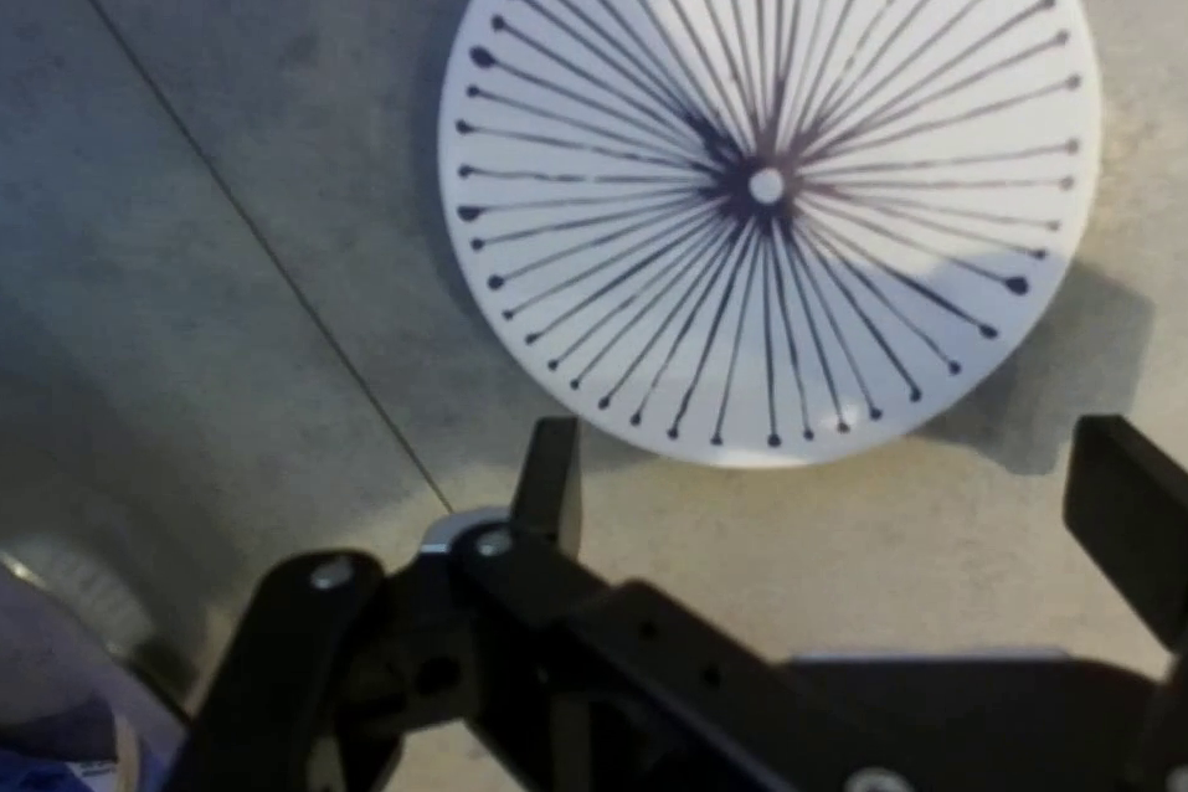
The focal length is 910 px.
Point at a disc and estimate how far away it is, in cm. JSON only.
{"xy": [772, 104], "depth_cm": 13.9}
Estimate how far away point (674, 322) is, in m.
0.153
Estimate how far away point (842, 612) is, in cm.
18.8
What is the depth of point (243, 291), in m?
0.163
